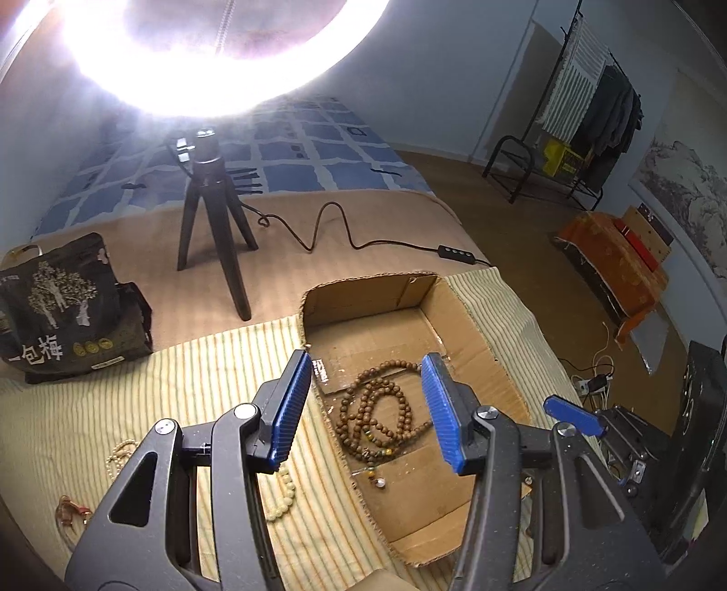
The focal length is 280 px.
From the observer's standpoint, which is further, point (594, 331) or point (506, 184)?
point (506, 184)

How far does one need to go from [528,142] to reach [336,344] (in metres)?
2.342

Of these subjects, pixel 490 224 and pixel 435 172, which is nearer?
pixel 490 224

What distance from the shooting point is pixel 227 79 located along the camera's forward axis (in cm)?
15.1

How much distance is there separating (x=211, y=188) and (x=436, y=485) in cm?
34.8

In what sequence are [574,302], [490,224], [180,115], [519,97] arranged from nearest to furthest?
[180,115] < [574,302] < [490,224] < [519,97]

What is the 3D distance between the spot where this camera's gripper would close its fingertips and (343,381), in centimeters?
14.6

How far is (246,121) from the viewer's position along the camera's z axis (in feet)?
2.410

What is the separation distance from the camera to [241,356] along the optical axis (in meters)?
0.261

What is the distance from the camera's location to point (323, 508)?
18.4cm

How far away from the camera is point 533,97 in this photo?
4.817 feet

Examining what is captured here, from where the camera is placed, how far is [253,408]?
0.250 feet

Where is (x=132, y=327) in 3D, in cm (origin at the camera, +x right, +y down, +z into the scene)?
(-21.6, 3.8, 19.3)

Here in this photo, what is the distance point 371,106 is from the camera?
4.501ft

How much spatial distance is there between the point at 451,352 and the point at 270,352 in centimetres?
20.2

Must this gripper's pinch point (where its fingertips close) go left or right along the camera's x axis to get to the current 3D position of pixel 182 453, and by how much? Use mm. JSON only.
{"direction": "left", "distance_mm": 53}

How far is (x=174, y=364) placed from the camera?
23.2 cm

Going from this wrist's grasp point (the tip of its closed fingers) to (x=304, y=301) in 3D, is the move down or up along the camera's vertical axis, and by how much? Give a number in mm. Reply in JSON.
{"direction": "up", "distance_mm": 22}

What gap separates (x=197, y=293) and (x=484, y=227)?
125.9 cm

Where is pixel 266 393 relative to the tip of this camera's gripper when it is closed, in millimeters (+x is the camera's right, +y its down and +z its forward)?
(-33, 2, -44)

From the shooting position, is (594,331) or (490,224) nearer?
(594,331)

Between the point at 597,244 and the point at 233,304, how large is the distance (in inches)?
64.49

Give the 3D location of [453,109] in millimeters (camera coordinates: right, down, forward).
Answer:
(587, -1165, 1500)

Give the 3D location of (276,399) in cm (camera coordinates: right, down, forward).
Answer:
(-2.9, 3.7, 8.3)

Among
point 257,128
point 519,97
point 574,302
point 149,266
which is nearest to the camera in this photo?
point 149,266

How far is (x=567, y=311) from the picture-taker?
39.04 inches

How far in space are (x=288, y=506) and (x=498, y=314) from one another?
0.361 m
